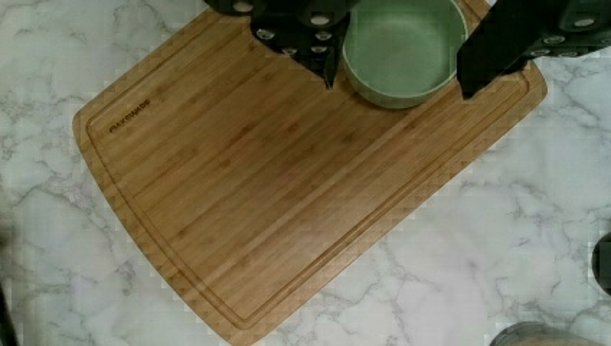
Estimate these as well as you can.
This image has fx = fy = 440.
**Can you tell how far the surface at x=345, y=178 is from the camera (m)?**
Approx. 0.444 meters

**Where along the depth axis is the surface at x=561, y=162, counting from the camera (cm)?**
Approx. 44.9 centimeters

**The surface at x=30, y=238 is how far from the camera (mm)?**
Approx. 456 millimeters

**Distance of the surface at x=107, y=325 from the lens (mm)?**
Approx. 441 millimeters

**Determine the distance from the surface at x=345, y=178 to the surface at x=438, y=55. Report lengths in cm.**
Approx. 15.7 centimeters

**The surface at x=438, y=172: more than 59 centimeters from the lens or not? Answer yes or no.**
No

